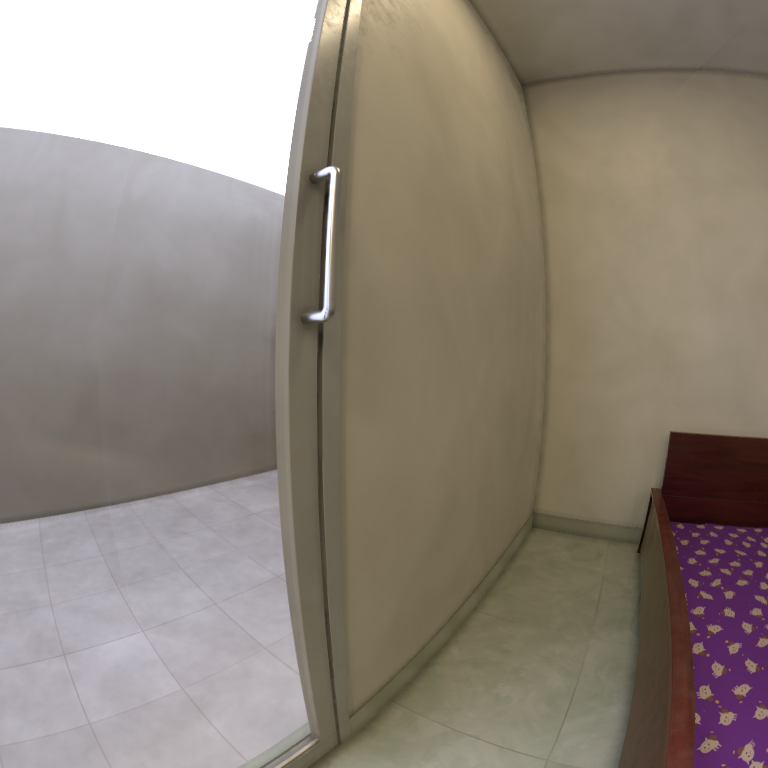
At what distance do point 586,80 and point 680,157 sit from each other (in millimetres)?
724

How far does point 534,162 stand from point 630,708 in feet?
7.65

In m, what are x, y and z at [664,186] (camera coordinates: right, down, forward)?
(1.383, -0.974, 1.221)

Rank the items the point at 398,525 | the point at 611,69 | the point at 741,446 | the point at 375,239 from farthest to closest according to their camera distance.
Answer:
the point at 611,69 > the point at 741,446 > the point at 398,525 > the point at 375,239

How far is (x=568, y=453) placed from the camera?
163.1 cm

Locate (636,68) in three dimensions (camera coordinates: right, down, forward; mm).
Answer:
(1427, -1783, 1124)

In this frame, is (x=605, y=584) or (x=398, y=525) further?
(x=605, y=584)

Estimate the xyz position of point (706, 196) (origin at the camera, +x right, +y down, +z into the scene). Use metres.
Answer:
(1.563, -0.909, 1.091)

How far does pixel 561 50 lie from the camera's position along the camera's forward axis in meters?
1.19

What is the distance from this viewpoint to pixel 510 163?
1217 millimetres

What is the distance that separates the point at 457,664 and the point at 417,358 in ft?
2.92

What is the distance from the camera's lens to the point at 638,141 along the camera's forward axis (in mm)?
1253

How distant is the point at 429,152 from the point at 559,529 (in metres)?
1.79

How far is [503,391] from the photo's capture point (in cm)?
113.4

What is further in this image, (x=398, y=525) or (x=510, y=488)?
(x=510, y=488)

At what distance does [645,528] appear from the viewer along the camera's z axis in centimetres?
129.1

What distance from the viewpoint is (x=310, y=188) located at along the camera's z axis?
441 mm

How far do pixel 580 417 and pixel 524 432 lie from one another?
0.43 metres

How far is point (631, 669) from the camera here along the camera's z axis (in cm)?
65.1

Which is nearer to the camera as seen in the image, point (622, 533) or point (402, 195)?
point (402, 195)

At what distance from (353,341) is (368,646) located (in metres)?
0.61

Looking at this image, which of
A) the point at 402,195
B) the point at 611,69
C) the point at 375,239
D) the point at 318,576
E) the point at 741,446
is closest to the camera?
the point at 318,576

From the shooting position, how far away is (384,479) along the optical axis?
2.040 feet
